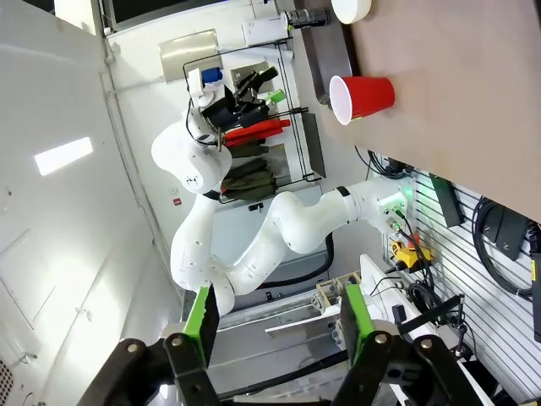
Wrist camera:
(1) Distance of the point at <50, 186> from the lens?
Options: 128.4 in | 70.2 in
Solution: 70.2 in
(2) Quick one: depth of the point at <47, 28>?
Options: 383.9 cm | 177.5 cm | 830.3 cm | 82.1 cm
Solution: 177.5 cm
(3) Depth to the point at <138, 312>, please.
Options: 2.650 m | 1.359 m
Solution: 2.650 m
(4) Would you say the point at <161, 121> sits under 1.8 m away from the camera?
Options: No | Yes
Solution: No
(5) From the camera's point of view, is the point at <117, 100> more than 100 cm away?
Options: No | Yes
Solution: Yes
